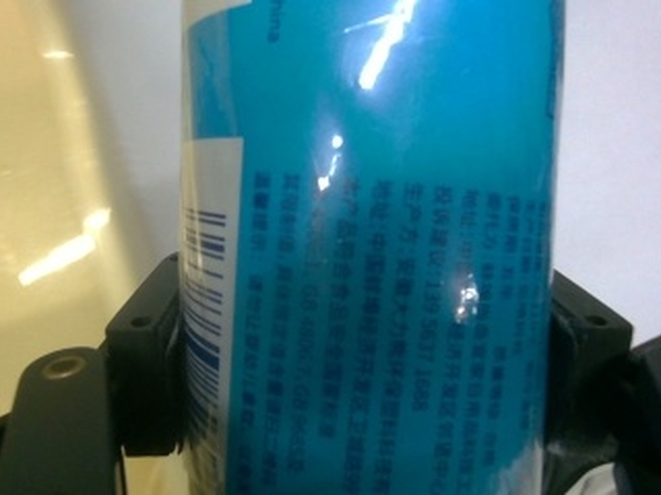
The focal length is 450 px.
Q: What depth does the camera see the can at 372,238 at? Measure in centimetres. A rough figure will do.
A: 6 centimetres
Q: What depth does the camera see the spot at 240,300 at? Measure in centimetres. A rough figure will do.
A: 6 centimetres
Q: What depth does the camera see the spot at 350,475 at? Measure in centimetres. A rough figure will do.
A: 6 centimetres
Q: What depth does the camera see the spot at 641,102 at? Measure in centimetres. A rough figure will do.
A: 39 centimetres
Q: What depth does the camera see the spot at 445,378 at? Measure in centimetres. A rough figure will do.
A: 6 centimetres
